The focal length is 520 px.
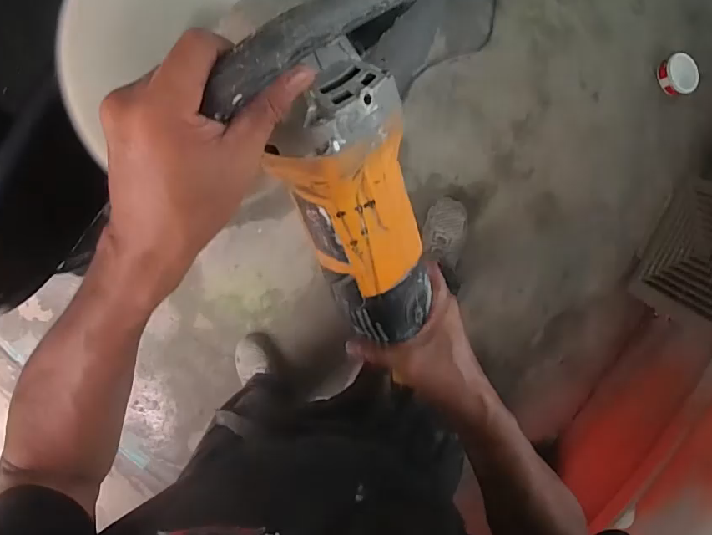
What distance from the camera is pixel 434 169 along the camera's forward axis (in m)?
1.33

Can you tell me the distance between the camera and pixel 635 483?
1.00m

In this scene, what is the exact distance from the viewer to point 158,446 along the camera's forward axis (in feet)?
5.05

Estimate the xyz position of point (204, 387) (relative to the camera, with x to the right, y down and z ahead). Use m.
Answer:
(-0.445, 0.373, 1.489)

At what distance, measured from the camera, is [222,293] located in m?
1.45

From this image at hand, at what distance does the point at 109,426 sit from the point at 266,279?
41.61 inches

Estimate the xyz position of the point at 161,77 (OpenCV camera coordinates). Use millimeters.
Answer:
(-84, -82, 202)

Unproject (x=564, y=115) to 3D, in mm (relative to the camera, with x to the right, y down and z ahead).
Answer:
(597, -400, 1320)

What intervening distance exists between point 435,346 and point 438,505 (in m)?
0.33

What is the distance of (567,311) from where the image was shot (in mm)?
1432

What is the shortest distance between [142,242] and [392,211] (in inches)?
7.16

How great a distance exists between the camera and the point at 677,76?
124.8 centimetres

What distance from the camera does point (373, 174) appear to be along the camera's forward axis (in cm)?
33.7

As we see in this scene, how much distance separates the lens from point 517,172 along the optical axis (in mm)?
1346

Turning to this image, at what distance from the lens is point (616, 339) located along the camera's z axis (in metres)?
1.43

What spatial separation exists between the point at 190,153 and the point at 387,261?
7.69 inches

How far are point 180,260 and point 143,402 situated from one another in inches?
58.00
